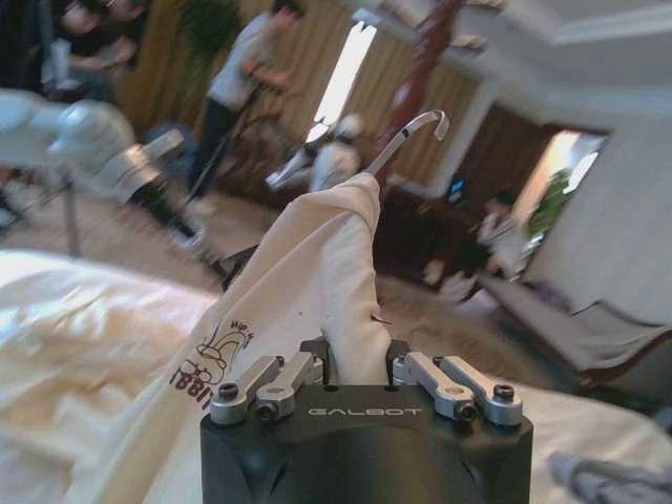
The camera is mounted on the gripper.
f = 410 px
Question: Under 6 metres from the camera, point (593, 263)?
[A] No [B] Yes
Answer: [B]

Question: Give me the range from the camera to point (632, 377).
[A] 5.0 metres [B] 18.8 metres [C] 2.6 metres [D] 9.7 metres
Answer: [C]

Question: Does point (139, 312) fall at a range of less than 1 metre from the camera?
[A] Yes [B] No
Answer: [A]

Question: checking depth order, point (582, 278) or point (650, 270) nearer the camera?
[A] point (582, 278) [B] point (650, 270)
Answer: [B]

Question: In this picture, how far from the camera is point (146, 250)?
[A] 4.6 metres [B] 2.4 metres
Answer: [B]

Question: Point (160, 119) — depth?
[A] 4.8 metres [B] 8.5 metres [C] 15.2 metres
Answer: [A]

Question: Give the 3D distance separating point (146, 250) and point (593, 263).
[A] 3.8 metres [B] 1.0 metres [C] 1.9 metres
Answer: [A]

